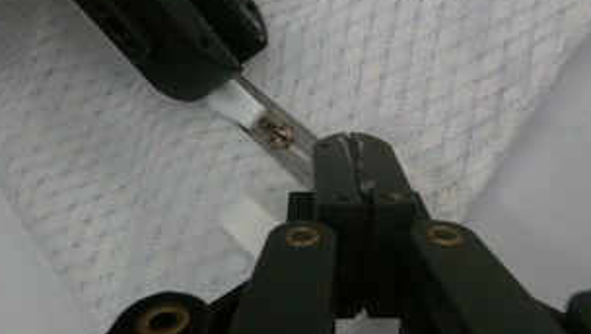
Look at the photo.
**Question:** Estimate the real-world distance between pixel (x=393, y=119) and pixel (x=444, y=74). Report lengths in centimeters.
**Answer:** 1.9 cm

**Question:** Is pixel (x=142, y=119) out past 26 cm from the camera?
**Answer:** No

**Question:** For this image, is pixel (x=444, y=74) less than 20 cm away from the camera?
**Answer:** Yes

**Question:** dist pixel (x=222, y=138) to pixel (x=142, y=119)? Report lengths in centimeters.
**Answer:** 3.1 cm

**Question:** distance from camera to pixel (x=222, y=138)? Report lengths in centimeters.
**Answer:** 12.7 cm

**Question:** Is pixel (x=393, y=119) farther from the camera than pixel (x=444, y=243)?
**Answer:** Yes

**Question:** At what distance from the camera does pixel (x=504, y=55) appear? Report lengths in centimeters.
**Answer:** 11.0 cm

